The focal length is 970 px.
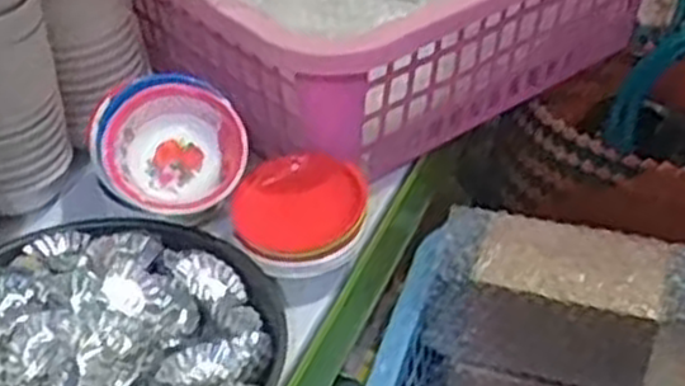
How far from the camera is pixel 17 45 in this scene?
59.2 cm

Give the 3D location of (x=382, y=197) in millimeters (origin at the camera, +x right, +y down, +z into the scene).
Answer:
(29, 3, 699)

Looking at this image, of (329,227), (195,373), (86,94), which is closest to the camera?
(195,373)

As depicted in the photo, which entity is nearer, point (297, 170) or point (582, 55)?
point (297, 170)

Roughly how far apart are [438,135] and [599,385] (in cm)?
21.5

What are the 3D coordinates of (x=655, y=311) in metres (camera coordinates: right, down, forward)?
(0.210, 0.080, 0.661)

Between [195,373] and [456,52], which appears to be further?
[456,52]

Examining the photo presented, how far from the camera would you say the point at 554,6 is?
2.411 ft

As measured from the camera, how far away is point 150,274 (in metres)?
0.587

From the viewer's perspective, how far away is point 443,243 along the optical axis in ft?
2.319

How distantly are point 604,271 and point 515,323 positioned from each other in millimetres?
71

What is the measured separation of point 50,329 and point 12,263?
0.259 ft

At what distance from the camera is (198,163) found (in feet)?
2.038

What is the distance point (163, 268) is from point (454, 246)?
0.702 ft

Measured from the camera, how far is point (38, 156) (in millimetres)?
662

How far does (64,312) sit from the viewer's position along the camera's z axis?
55.6 cm

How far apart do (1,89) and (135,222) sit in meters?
0.119

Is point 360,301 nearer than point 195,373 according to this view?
No

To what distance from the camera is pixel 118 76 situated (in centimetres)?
70.6

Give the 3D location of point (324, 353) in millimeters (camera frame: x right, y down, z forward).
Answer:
(-14, 122, 737)

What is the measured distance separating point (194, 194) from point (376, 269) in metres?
0.225

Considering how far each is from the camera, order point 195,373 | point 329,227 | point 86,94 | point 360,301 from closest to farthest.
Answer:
point 195,373 < point 329,227 < point 86,94 < point 360,301

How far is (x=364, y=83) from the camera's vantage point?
63.3 centimetres
